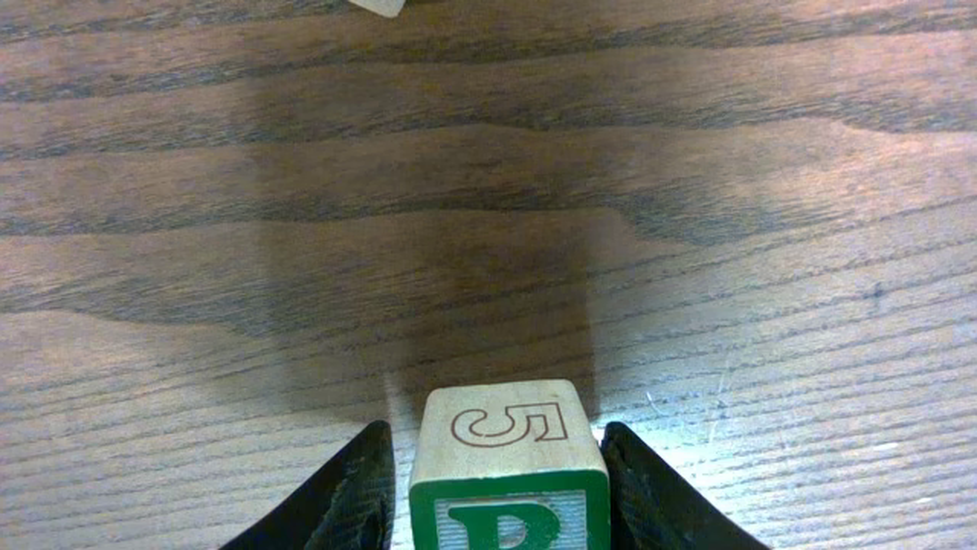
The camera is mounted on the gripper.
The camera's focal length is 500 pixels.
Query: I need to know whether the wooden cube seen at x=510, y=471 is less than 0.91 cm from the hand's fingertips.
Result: no
